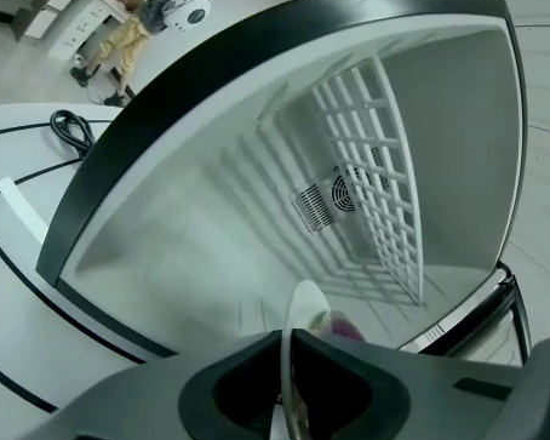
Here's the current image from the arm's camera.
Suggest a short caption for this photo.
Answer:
Open white compartment with a rack
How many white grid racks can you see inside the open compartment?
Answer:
There is one white grid rack.
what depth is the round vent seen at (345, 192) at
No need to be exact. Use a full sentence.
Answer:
Seen from the camera, the round vent seen at (345, 192) lies at a depth of 31 centimeters.
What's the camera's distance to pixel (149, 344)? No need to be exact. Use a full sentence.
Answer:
From the viewpoint of this photo, pixel (149, 344) is 12 centimeters away.
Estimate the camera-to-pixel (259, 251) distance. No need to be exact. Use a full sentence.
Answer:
Pixel (259, 251) lies at roughly 35 centimeters from the camera.
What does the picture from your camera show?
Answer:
A gripper is at the opening of a white, dark-rimmed appliance-like box with a white grid rack and vents inside, while a person in yellow trousers is partly visible in the background.
